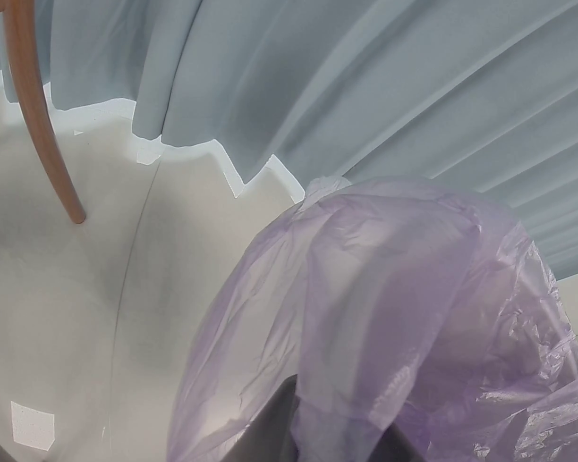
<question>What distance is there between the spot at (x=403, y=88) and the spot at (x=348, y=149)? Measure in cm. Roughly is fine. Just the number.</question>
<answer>18</answer>
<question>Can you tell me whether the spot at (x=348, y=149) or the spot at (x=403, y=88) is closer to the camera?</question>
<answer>spot at (x=403, y=88)</answer>
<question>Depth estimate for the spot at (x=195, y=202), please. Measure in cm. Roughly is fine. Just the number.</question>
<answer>51</answer>
